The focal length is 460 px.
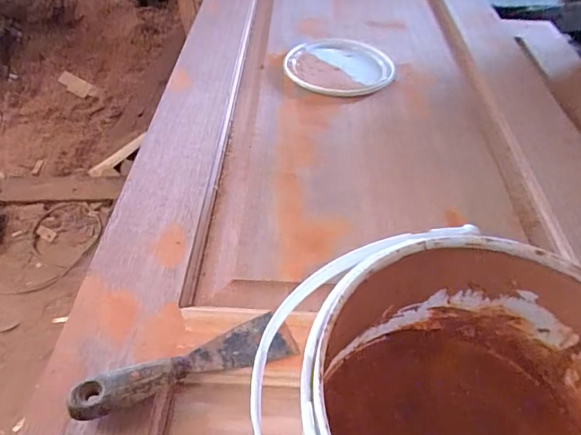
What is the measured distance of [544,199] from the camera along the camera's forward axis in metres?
0.584

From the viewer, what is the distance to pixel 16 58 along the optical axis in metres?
2.373

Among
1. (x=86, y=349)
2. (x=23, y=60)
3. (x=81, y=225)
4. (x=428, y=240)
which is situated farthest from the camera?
(x=23, y=60)

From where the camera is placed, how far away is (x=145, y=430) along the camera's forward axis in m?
0.368

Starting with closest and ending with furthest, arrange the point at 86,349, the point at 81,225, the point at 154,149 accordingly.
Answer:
the point at 86,349 < the point at 154,149 < the point at 81,225

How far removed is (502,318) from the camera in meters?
0.302

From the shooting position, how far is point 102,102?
7.451 feet

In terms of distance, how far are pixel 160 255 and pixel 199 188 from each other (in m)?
0.104

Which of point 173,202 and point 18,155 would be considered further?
point 18,155

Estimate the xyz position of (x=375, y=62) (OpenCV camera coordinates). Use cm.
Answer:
(14.5, -26.3, 78.7)

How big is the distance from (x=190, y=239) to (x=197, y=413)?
185mm

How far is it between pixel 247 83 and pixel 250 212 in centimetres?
31.2

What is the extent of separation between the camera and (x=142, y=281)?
0.458 metres

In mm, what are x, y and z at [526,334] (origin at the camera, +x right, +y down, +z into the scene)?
(152, 75, 297)

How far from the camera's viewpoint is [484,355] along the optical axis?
327 millimetres

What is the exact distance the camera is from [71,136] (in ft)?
7.312

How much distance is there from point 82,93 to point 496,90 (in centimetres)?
208.2

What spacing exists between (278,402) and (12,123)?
233.2 centimetres

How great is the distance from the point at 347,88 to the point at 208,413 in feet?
1.754

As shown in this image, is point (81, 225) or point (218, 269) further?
point (81, 225)

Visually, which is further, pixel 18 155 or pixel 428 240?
pixel 18 155

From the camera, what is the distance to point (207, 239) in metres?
0.514

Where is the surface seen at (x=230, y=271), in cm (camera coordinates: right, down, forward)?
(-6.2, 5.7, 48.5)
